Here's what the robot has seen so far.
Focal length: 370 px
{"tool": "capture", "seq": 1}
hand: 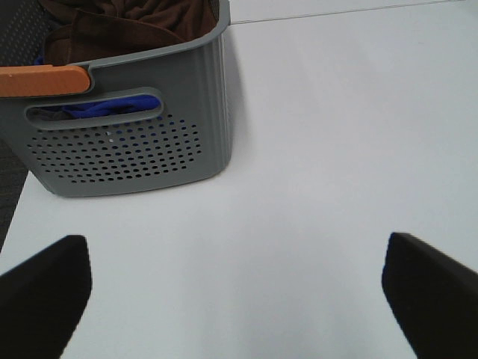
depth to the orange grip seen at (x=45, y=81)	0.30 meters
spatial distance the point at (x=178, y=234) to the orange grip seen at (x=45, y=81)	0.20 meters
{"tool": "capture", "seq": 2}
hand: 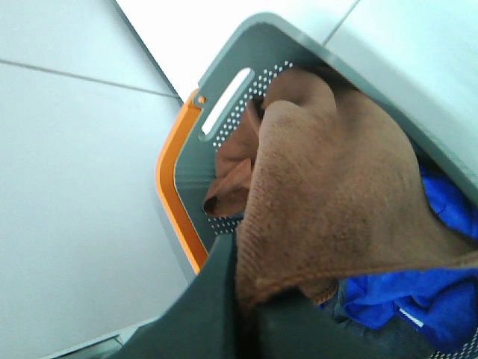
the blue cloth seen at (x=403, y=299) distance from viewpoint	0.39 meters
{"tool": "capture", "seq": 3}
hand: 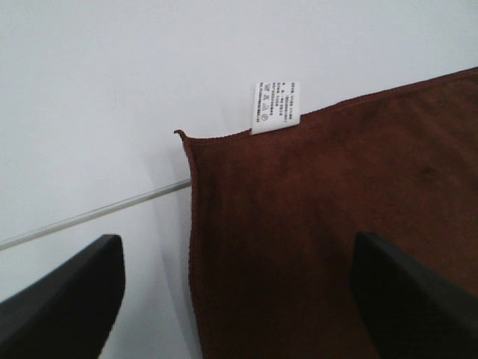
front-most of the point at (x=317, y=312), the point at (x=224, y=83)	The point at (x=317, y=312)
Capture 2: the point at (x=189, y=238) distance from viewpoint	0.45 meters
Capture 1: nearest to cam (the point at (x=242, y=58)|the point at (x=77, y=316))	The point at (x=77, y=316)
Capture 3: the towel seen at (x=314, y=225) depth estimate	0.19 meters
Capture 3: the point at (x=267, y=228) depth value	0.19 meters
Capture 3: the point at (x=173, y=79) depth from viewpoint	0.24 meters
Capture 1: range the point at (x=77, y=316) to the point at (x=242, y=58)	0.56 meters
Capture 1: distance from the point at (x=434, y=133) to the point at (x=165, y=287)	0.38 meters
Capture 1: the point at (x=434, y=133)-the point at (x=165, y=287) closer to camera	The point at (x=165, y=287)
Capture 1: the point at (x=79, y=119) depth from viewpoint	0.34 meters
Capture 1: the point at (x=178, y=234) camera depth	0.41 meters
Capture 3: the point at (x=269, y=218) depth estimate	0.19 meters
